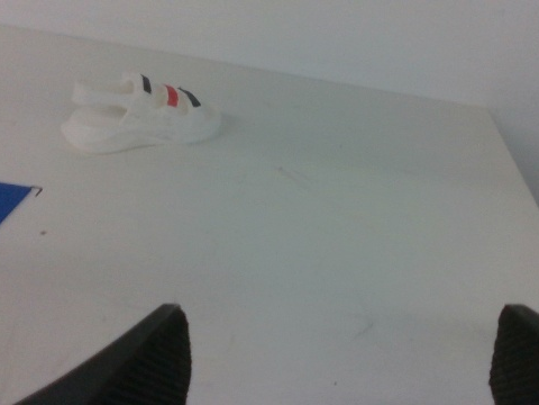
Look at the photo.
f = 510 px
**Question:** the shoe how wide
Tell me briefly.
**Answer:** For the shoe, the width is 2.4 inches.

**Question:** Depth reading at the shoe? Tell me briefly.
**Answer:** Along the camera's viewing axis, the shoe is 16.1 inches out.

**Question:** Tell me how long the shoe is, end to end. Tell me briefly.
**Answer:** In the real world, the longest dimension of the shoe is about 4.2 inches.

